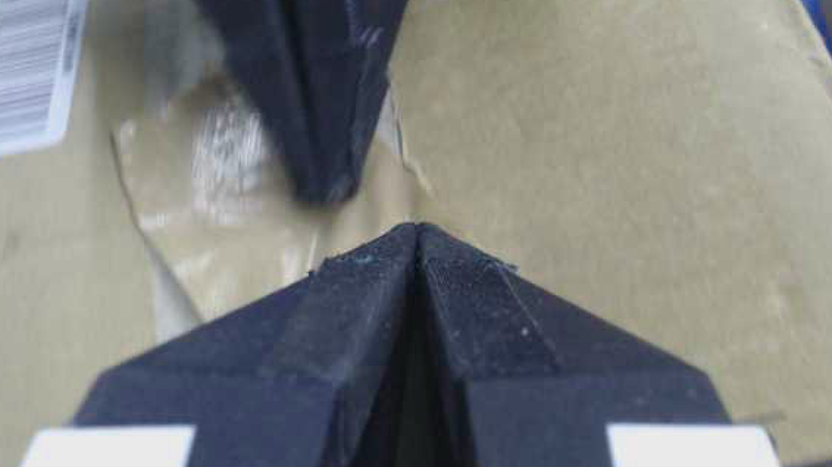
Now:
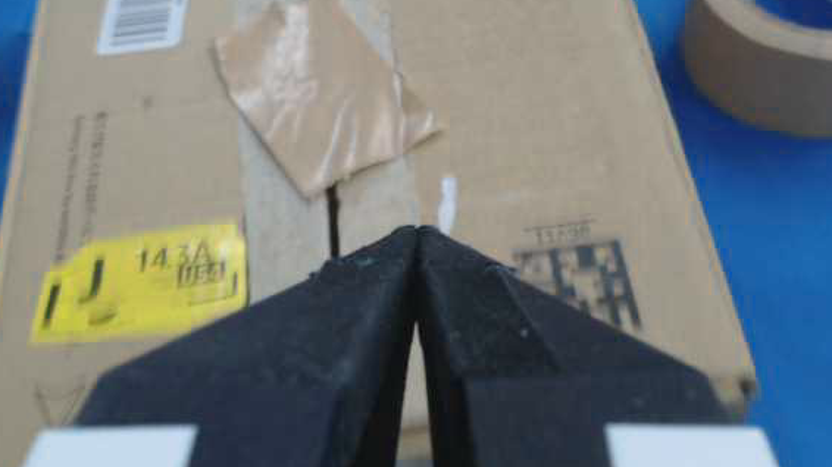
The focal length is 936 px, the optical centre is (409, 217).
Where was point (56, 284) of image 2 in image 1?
out of view
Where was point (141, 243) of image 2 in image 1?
out of view
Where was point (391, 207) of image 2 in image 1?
hidden
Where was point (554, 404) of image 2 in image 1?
on the gripper
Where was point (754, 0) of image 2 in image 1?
out of view
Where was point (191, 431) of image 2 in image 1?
on the gripper
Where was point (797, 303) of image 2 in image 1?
out of view
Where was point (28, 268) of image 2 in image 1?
out of view
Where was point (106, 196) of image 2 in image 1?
out of view
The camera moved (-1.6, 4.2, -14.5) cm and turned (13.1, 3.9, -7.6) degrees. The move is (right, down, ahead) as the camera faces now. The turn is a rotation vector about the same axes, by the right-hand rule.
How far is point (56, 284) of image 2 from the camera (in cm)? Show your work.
Match in image 1: out of view, so can't triangulate
Depth by eye ≈ 26.4 cm
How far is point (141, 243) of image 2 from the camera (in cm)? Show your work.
Match in image 1: out of view, so can't triangulate
Depth by eye ≈ 26.8 cm
